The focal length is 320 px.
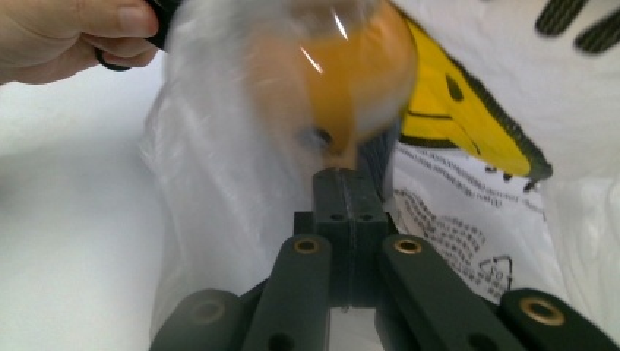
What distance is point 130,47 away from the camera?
18.3 centimetres

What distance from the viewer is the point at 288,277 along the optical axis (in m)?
0.061

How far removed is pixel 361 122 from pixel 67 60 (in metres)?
0.177

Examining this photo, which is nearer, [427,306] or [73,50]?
[427,306]

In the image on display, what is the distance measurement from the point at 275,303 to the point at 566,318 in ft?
0.158

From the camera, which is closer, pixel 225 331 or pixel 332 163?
pixel 225 331

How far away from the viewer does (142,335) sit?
182 mm

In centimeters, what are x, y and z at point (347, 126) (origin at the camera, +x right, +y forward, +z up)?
(1.8, 14.9, 2.3)

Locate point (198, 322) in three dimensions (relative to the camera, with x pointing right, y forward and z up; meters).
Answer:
(-0.018, 0.052, -0.024)

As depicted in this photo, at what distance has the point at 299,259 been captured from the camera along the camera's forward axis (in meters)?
0.066

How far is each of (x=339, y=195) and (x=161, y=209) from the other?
0.603 ft

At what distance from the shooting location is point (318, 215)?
8.1 centimetres

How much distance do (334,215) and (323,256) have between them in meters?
0.017

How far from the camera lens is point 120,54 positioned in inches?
7.43

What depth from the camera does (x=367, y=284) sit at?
7.8 cm

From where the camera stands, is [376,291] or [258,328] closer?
[258,328]

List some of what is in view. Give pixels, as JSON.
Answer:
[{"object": "bag", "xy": [468, 212]}]

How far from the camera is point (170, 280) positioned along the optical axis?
0.670ft
